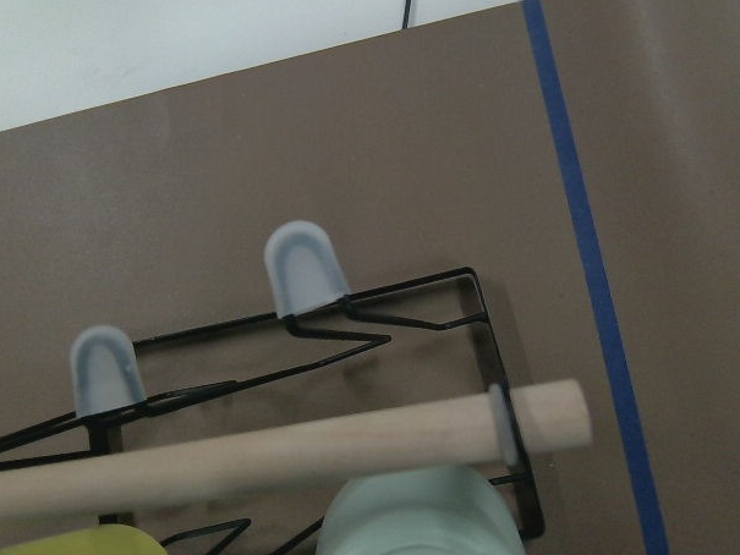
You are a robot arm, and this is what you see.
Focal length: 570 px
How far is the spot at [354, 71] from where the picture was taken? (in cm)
Approx. 34.4 cm.
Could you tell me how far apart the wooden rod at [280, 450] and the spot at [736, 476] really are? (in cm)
Approx. 24.1 cm.
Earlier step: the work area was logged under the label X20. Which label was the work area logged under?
The work area was logged under the label X20.
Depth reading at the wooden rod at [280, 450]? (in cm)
Approx. 12.8 cm.
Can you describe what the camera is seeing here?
A black wire rack with pale grey rounded tips sits on a brown surface, with a light wooden rod lying across it. Parts of a pale green object and a yellow-green object show at the bottom edge. A strip of blue tape runs down the right side, and a white area is visible at the top left.
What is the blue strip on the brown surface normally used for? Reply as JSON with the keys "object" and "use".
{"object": "blue tape", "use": "marking lines or masking off areas on a surface"}
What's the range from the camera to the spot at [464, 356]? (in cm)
Approx. 29.7 cm.
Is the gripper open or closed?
It isn't clear from this photo whether the gripper is open or closed.
